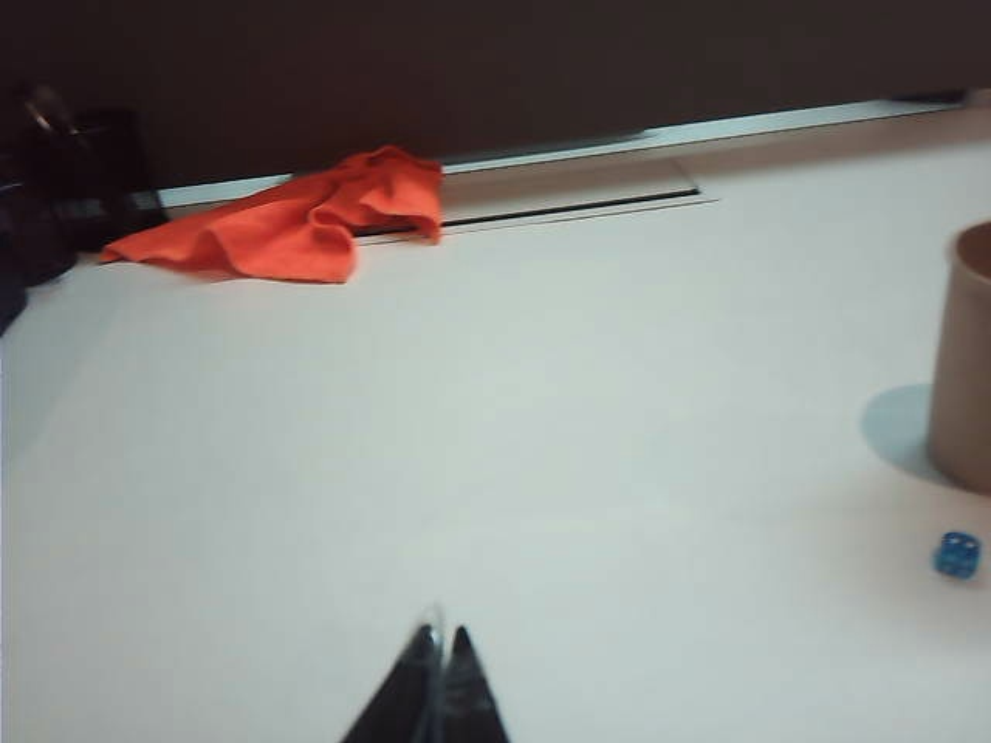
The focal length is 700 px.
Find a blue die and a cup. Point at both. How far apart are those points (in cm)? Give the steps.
Blue die: pixel (957, 553), depth ≈ 24.8 cm
Cup: pixel (962, 387), depth ≈ 27.0 cm
Gap in the image plane ≈ 6.0 cm
Depth gap = 27.0 − 24.8 = 2.2 cm
Straight-line distance = √(gap in the image plane² + depth gap²) = √(6.0² + 2.2²) = 6.4 cm
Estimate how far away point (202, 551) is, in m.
0.301
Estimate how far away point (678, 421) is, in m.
0.342
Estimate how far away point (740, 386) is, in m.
0.360
